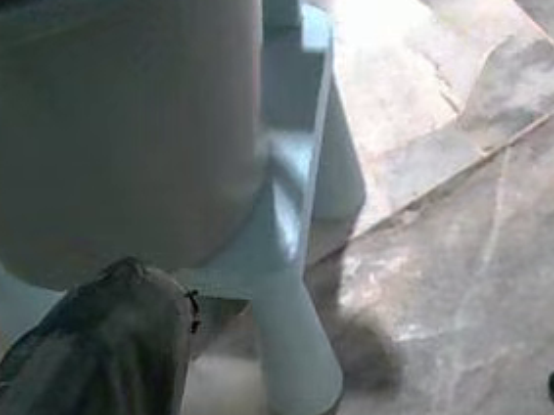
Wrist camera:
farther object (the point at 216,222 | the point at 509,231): The point at 509,231.
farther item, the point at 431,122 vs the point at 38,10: The point at 431,122.
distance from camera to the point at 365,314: 86.7 cm.
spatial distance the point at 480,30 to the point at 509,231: 31.3 cm.
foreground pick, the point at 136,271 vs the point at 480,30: The point at 136,271.
